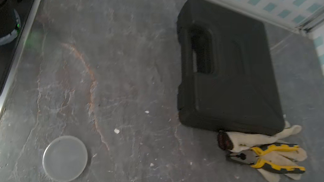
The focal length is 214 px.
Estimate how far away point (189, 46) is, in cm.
38.7
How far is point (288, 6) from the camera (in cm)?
64.5
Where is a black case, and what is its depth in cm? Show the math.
Position in the image: (227, 69)
Edge pixels: (230, 9), (231, 131)
Span in pixels = sqrt((231 - 230)^2 + (131 - 9)^2) = 122 px
Actual span ≈ 23.0 cm
Depth = focal length * actual span / span in pixels = 214 * 23.0 / 122 = 40.3 cm
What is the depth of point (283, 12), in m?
0.664
